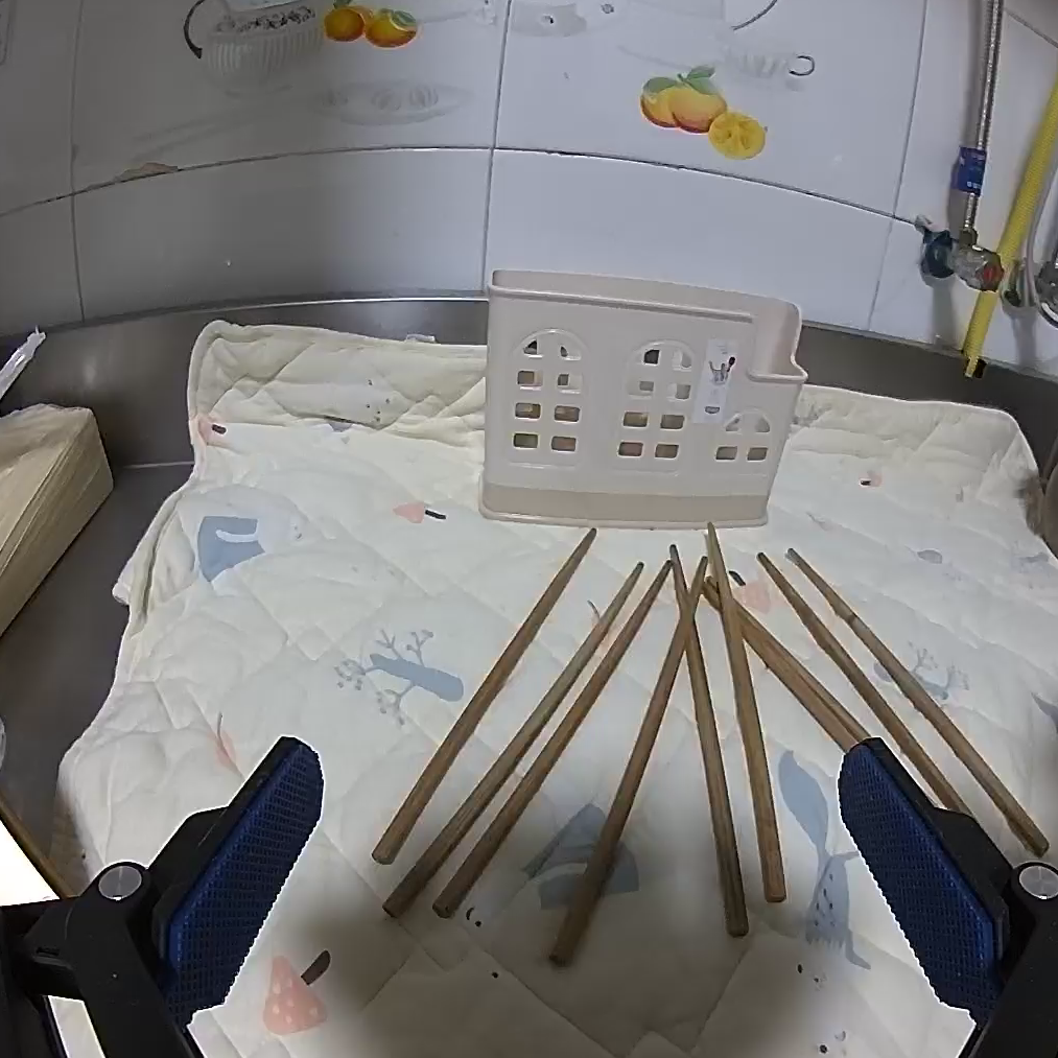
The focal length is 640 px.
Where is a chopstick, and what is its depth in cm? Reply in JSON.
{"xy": [496, 678], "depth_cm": 28.4}
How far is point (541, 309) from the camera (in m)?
0.319
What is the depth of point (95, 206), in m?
0.321
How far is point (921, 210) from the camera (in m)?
0.437
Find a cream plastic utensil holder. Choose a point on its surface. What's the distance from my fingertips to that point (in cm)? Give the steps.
Where the fingertips would meet: pixel (580, 730), depth ≈ 13.1 cm
Cream plastic utensil holder: pixel (640, 404), depth ≈ 35.5 cm
Ahead = object depth - fingertip depth = 35.5 - 13.1 = 22.4 cm
Right of the fingertips ≈ 3.4 cm
Down from the fingertips ≈ -12.4 cm
Straight-line distance = sqrt(ahead^2 + right^2 + down^2) = sqrt(22.4^2 + 3.4^2 + (-12.4)^2) = 25.8 cm
